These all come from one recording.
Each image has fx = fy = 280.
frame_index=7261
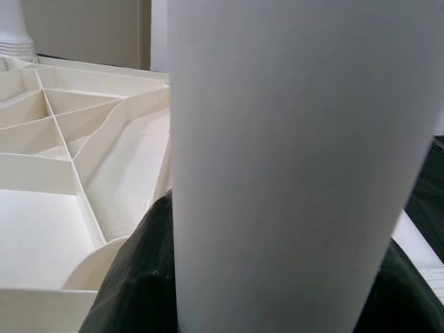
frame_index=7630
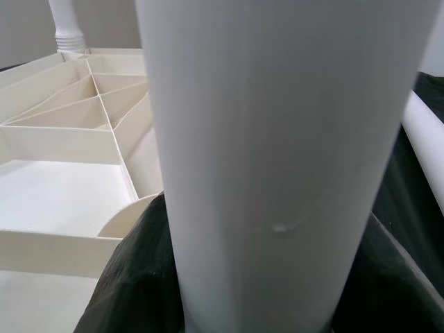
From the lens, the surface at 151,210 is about 7.0 cm away.
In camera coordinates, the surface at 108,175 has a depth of 22.8 cm.
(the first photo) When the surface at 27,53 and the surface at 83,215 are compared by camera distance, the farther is the surface at 27,53.
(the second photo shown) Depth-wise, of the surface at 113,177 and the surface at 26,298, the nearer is the surface at 26,298.
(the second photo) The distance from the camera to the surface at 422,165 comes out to 29.5 cm.
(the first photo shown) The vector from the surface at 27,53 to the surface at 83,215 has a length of 34.7 cm.
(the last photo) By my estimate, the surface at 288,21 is 4.0 cm from the camera.
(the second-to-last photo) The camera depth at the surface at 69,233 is 18.3 cm.
